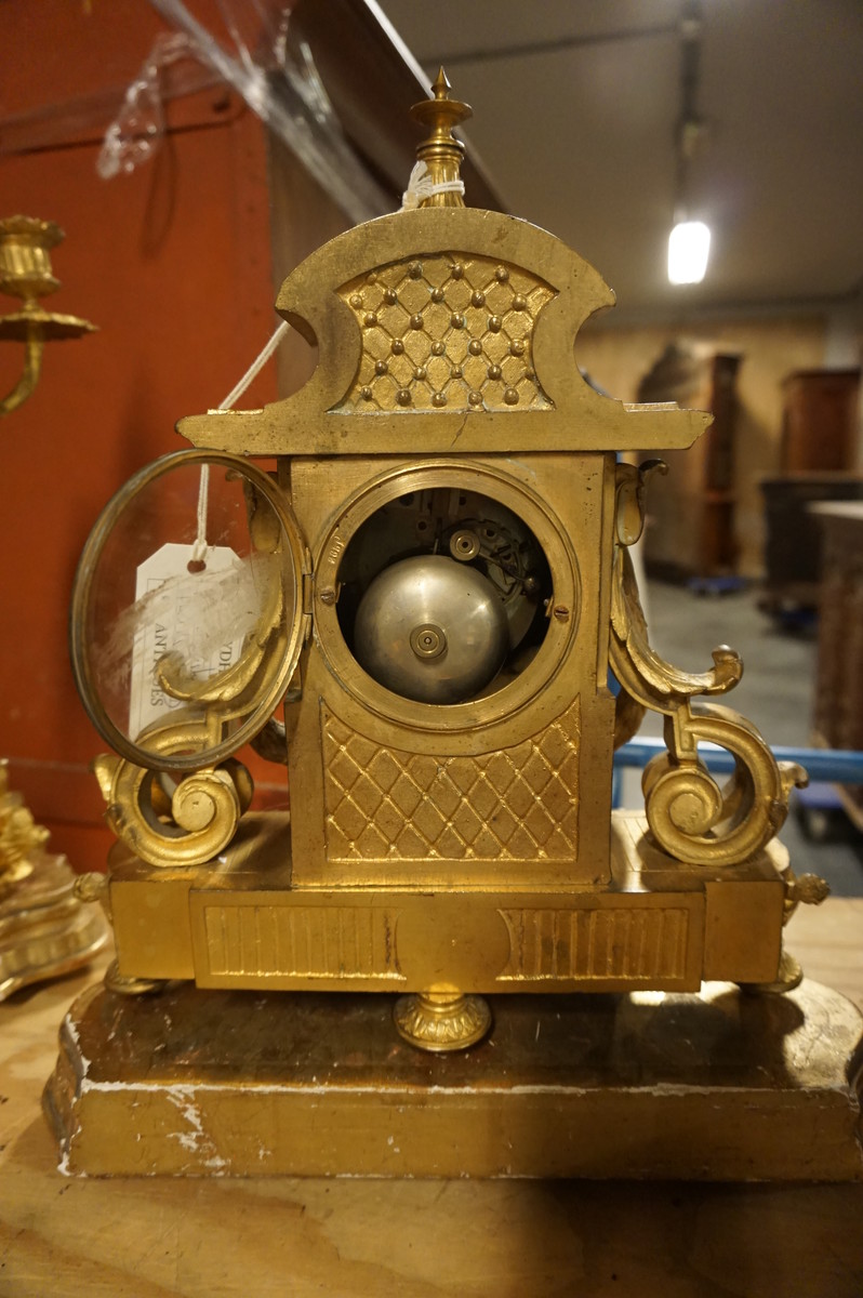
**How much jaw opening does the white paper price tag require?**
0.05 metres

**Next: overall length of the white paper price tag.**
0.08 metres

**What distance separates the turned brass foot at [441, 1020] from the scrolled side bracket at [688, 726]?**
0.14 metres

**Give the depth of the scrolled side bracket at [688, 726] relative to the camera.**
0.36 metres

